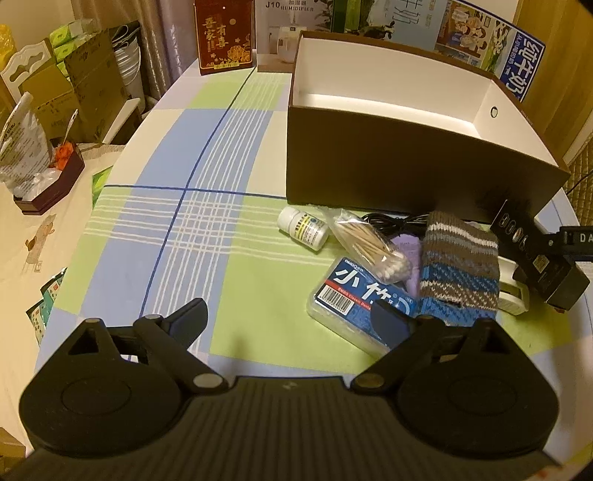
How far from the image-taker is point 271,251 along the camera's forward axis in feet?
0.863

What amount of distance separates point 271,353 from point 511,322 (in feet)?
0.839

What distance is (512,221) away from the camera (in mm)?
231

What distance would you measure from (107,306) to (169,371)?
21.5cm

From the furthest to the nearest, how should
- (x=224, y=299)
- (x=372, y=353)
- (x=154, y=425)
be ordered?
(x=224, y=299) > (x=372, y=353) > (x=154, y=425)

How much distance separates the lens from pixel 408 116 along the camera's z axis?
40.0 centimetres

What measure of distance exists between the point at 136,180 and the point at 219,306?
0.204 meters

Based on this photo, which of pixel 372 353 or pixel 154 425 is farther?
pixel 372 353

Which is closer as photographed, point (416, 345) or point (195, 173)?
point (416, 345)

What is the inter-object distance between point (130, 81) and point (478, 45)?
1.414m

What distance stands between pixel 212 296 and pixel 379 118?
0.669 ft

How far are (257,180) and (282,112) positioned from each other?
14.6 centimetres

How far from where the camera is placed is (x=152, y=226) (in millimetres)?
273

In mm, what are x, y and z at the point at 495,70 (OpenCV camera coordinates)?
(450, -360, 394)

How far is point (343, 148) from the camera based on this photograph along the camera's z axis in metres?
0.223

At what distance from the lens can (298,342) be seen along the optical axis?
214 millimetres

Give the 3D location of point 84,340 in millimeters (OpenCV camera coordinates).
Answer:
(-71, 36, 71)

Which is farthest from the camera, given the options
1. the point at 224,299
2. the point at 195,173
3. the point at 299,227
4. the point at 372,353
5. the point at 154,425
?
the point at 195,173

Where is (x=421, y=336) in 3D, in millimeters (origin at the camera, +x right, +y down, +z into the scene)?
(44, 34, 81)

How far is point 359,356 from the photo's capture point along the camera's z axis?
0.208m

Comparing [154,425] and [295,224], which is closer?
[154,425]

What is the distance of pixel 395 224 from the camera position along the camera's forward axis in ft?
0.886

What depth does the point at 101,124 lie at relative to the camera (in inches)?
33.35
